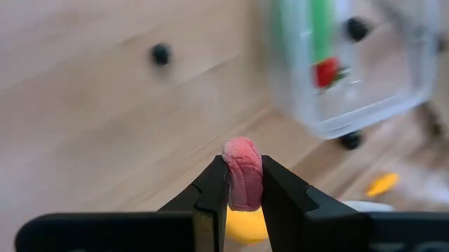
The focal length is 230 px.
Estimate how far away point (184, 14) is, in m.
0.179
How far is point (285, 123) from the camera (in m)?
0.242
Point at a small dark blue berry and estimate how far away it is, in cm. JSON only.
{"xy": [161, 49], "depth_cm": 17.3}
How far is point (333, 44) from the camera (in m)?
0.257
